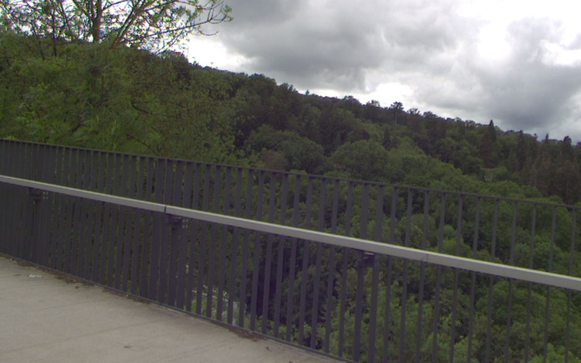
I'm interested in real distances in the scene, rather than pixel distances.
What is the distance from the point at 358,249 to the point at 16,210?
454cm

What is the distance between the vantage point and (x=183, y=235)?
17.6 ft

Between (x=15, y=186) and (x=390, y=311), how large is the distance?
3135cm

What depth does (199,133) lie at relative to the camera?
12477 millimetres

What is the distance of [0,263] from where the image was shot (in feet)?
21.4

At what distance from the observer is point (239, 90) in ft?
41.5

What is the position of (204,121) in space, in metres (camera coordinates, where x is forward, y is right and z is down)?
(11.82, -1.68, -1.13)

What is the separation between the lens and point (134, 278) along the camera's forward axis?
42.9 ft

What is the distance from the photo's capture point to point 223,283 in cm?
1412

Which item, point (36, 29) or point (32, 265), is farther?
point (36, 29)

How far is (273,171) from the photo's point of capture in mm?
4765

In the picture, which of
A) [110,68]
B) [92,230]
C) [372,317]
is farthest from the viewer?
[372,317]

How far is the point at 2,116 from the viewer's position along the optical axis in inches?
415

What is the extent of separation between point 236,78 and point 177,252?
7.55m

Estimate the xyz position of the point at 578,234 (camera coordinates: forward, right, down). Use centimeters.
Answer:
(358, 179, 31)

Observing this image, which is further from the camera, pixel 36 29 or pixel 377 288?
pixel 36 29

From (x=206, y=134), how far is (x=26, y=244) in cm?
567

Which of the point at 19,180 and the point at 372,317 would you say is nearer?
the point at 19,180

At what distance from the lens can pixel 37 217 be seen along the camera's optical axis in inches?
261

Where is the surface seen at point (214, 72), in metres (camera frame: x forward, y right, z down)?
(11.86, -1.50, -2.08)

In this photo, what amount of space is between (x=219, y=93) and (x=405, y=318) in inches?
1110

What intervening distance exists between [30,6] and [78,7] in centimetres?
378

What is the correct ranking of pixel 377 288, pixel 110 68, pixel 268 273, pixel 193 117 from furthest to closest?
pixel 193 117
pixel 110 68
pixel 268 273
pixel 377 288
